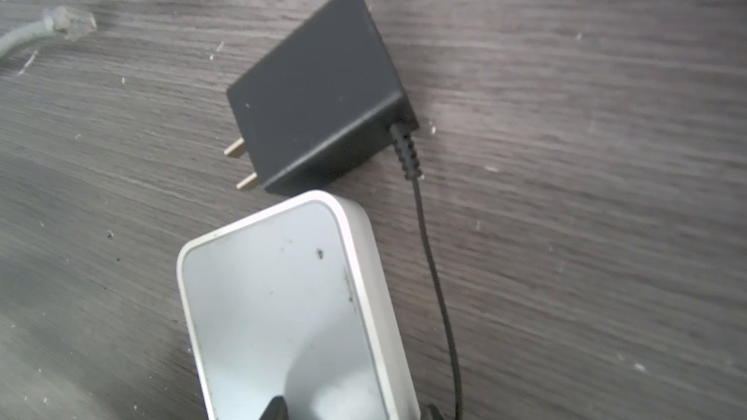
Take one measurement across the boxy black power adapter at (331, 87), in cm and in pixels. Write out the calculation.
Real size ≈ 4.9 cm
Edges: (243, 140), (388, 54)
Apparent size = √((388 - 243)² + (140 - 54)²) = 169 px
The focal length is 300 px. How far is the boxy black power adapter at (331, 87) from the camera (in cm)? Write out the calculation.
Distance from the camera = focal length · real size / apparent size = 300 · 4.9 / 169 = 8.7 cm
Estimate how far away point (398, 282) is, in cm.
10.6
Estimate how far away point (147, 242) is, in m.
0.146
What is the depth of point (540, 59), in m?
0.089
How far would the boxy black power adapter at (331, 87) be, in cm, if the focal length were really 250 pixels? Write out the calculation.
Distance from the camera = focal length · real size / apparent size = 250 · 4.9 / 169 = 7.2 cm
